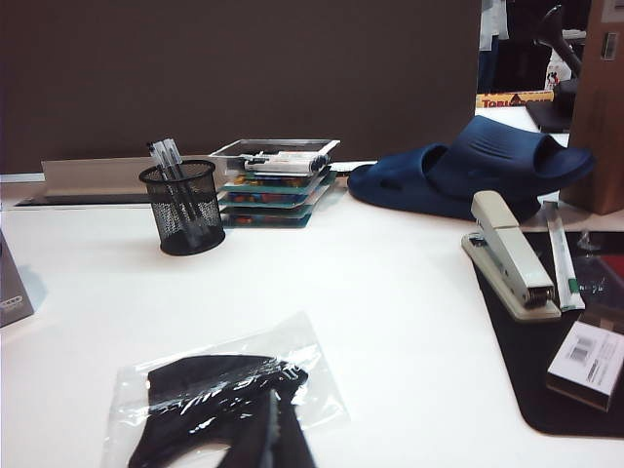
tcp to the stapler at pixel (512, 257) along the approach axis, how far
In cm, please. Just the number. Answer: 26.1
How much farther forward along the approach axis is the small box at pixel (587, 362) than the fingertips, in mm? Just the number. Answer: 155
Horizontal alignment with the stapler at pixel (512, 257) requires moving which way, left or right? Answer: right
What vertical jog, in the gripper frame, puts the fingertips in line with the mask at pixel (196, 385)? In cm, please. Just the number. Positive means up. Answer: -19.7
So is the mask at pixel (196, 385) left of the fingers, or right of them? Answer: left
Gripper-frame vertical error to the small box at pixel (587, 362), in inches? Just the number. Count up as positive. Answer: -6.0
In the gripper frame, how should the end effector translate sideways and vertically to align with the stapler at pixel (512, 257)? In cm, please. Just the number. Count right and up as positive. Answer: (+17.3, -14.0)
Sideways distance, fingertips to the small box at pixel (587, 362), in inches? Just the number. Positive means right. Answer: +7.5
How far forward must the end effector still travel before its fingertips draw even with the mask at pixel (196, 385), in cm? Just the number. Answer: 16.6
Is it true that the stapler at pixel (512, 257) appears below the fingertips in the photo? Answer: no
